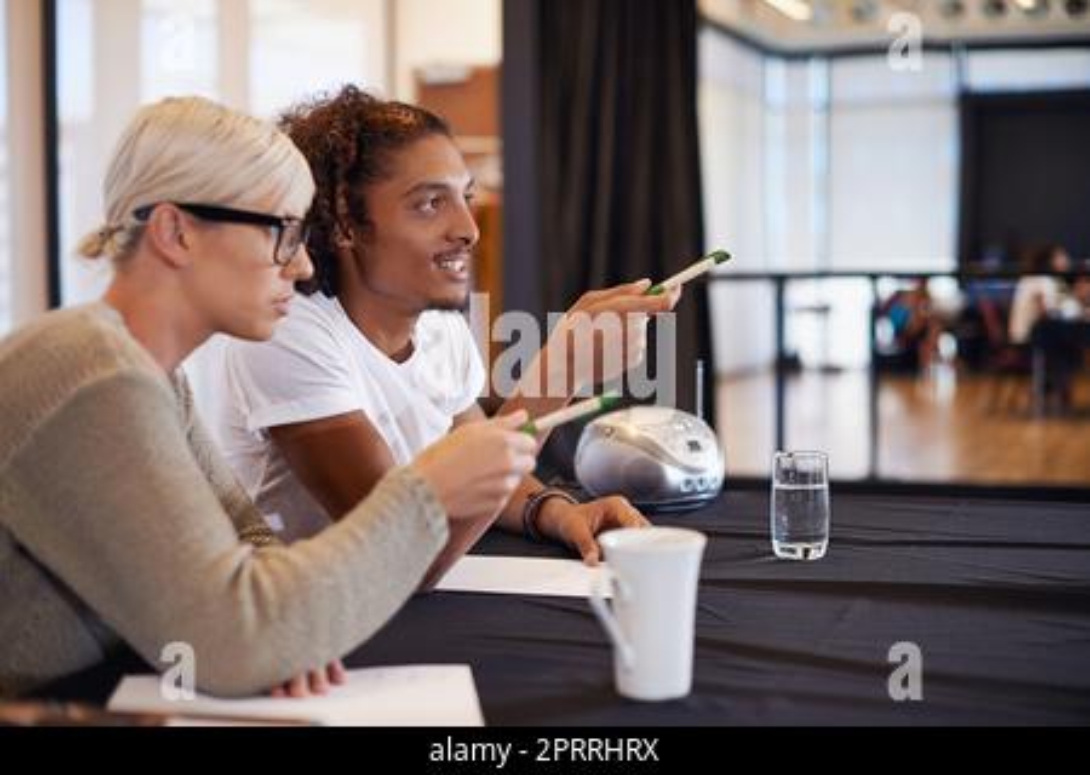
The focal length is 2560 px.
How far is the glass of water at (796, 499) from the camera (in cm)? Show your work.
Edge pixels: (800, 450), (800, 560)
Real span ≈ 10.3 cm
Span in pixels = 560 − 450 = 110 px
Depth = focal length × real span ÷ span in pixels = 2560 × 10.3 ÷ 110 = 239.7 cm
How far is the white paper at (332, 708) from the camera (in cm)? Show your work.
Edge pixels: (110, 697), (479, 697)
Real span ≈ 28.0 cm
Span in pixels = 479 − 110 = 369 px
Depth = focal length × real span ÷ span in pixels = 2560 × 28.0 ÷ 369 = 194.3 cm
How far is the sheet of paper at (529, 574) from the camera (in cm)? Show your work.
Edge pixels: (448, 572), (597, 580)
Real span ≈ 13.5 cm
Span in pixels = √((597 − 448)² + (580 − 572)²) = 149 px
Depth = focal length × real span ÷ span in pixels = 2560 × 13.5 ÷ 149 = 231.9 cm
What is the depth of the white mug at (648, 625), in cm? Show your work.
Edge pixels: (652, 526), (635, 700)
Real span ≈ 13.2 cm
Span in pixels = √((652 − 635)² + (700 − 526)²) = 175 px
Depth = focal length × real span ÷ span in pixels = 2560 × 13.2 ÷ 175 = 193.1 cm
